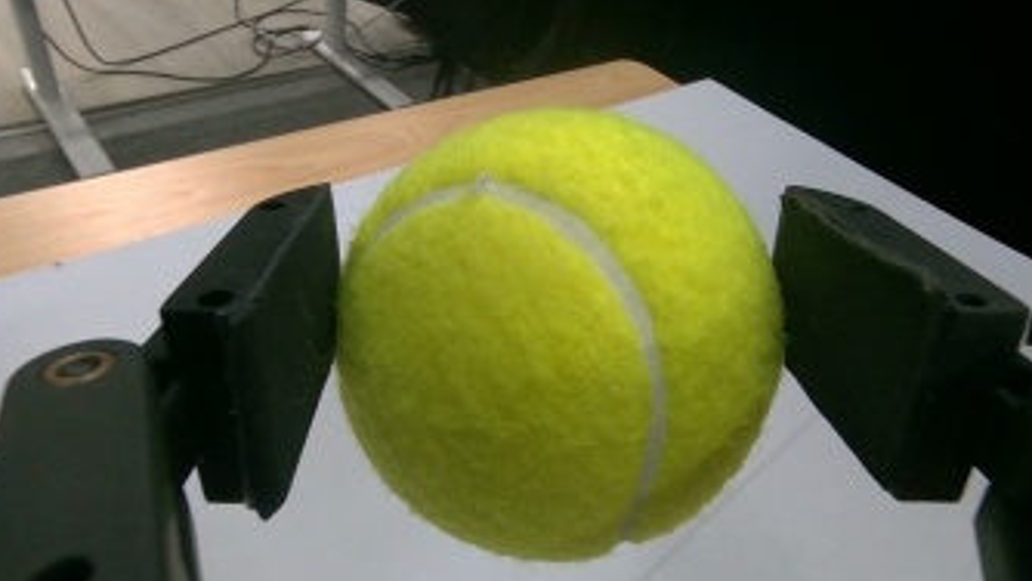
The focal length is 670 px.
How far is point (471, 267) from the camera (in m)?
0.087
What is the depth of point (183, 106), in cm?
173.1
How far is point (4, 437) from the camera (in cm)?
6.1
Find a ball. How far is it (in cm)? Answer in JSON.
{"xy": [560, 332], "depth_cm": 8.3}
